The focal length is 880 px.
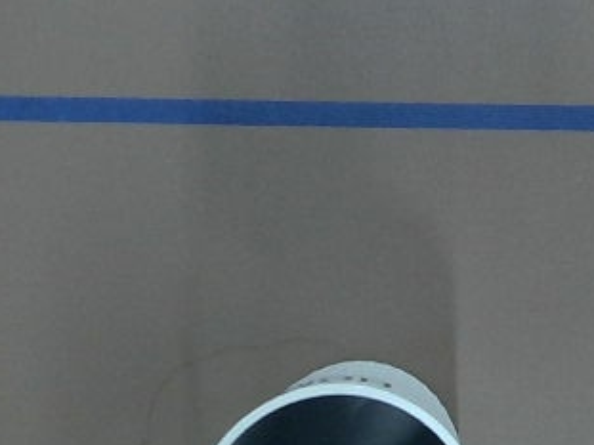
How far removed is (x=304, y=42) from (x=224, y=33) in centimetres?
3.2

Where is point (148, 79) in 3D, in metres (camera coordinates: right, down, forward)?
(-0.059, -0.057, 0.364)

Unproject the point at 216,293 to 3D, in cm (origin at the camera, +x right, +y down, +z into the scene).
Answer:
(-3.1, 2.8, 35.6)

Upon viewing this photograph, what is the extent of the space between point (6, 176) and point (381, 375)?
17.3 centimetres

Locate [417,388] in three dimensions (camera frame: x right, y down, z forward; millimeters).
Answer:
(42, 59, 308)

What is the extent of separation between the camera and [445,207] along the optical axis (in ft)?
1.134

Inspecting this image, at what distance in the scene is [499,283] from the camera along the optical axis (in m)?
0.341

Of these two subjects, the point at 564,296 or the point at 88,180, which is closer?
the point at 564,296

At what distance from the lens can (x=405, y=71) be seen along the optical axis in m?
0.350

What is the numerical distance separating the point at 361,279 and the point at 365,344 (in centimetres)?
2.6

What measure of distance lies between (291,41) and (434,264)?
0.106 metres

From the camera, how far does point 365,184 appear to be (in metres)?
0.350

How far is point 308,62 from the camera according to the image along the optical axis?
0.356 m

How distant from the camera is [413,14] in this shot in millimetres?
351

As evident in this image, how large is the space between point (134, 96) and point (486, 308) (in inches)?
6.43

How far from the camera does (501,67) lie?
1.133ft

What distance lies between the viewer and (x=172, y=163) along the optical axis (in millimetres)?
361

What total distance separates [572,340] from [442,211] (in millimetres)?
72

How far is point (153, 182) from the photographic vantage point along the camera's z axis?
36.1 cm
